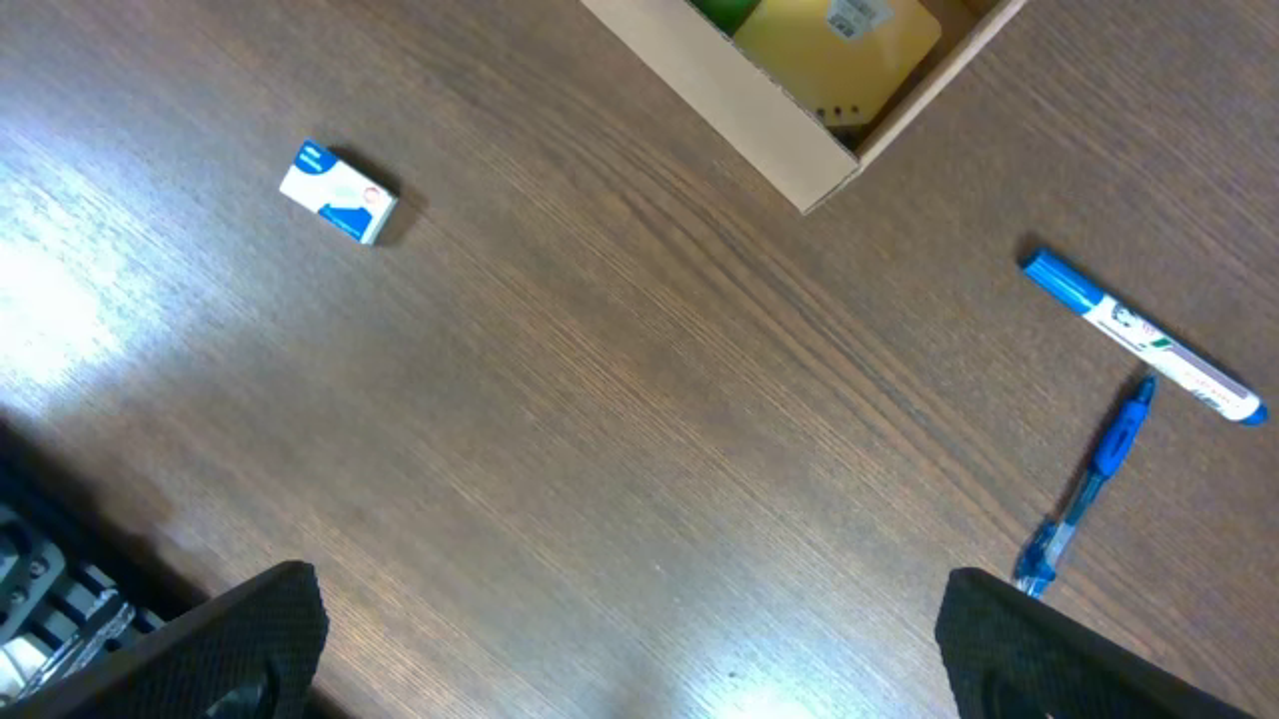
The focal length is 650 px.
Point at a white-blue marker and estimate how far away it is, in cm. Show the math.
Position in the image: (1054, 276)
Endpoints: (1027, 258), (1262, 420)
Size in pixels = √((1262 - 1027)² + (420 - 258)²) = 285 px
True size ≈ 14.0 cm
Depth = focal length · true size / size in pixels = 650 · 14.0 / 285 = 31.9 cm
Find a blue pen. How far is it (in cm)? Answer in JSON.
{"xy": [1042, 556], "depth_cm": 33.5}
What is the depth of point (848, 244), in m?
0.34
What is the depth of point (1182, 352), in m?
0.32
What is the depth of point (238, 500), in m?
0.36
